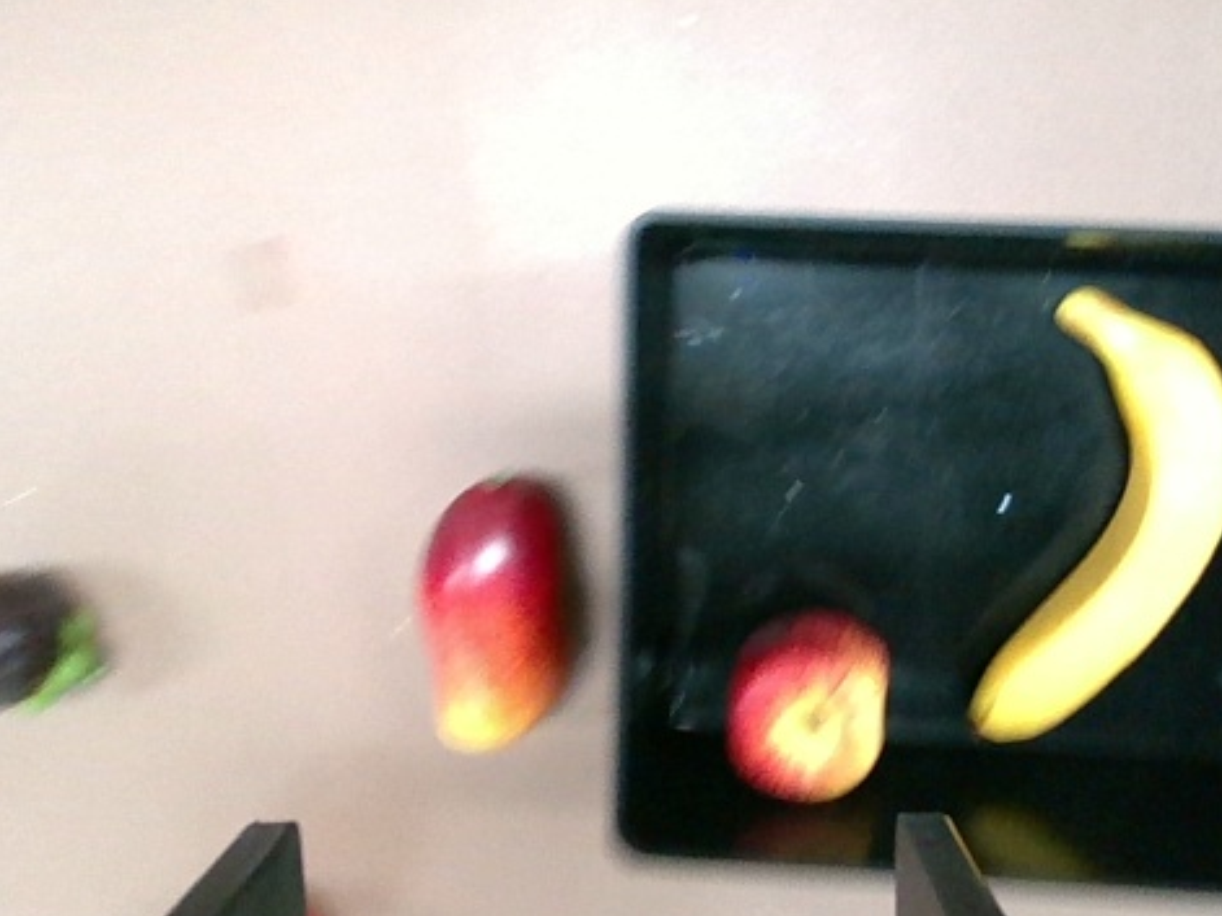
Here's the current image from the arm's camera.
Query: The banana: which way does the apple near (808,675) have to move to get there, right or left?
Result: Right
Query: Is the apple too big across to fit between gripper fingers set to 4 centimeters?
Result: Yes
